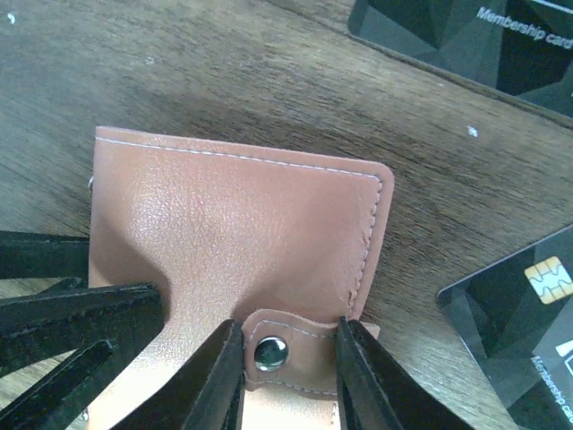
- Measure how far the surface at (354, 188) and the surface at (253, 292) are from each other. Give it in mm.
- Straight line: 37mm.
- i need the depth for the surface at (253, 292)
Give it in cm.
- Close to 9.1cm.
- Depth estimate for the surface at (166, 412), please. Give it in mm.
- Approximately 53mm.
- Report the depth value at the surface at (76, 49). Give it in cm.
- The surface at (76, 49) sits about 10.3cm away.
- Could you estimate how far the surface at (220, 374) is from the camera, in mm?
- It's 72mm away.
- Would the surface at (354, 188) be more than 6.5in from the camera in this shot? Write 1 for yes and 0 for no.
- 0
